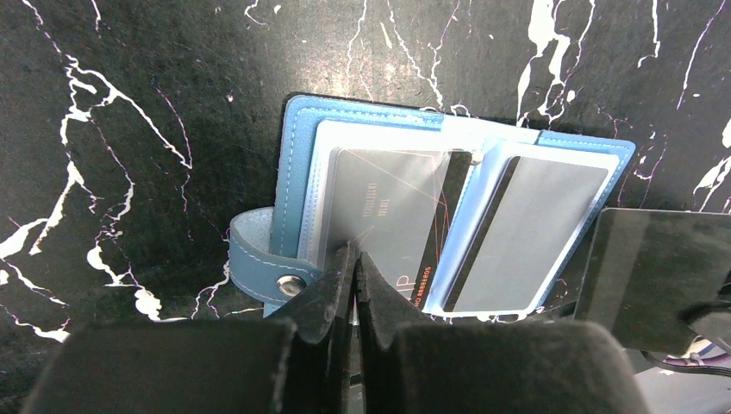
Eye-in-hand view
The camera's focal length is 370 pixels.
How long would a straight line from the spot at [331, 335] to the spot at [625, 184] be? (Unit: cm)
Straight-line distance, the spot at [331, 335] to the spot at [625, 184]: 20.1 centimetres.

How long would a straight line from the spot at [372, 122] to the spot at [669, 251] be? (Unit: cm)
Straight-line distance, the spot at [372, 122] to the spot at [669, 251]: 14.7 centimetres.

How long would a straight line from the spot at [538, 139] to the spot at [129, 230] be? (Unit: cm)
Straight-line distance, the spot at [538, 139] to the spot at [129, 230]: 15.8 centimetres.

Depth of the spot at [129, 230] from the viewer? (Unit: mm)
In camera coordinates, the spot at [129, 230] has a depth of 126 millimetres.

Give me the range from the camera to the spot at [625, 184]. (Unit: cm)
The distance from the camera to the spot at [625, 184] is 19.9 centimetres.

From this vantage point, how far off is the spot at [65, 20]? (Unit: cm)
The depth of the spot at [65, 20] is 9.2 centimetres.

